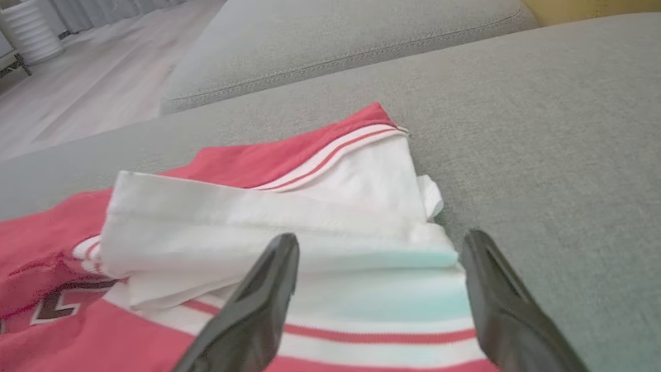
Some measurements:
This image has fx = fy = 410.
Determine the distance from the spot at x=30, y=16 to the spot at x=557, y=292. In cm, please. 359.0
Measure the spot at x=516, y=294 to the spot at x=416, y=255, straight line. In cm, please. 6.6
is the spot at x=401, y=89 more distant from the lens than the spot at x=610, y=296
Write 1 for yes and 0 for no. 1
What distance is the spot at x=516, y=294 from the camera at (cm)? 8.1
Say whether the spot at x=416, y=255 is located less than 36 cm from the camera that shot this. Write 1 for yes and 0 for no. 1
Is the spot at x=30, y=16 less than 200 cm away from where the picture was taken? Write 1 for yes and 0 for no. 0
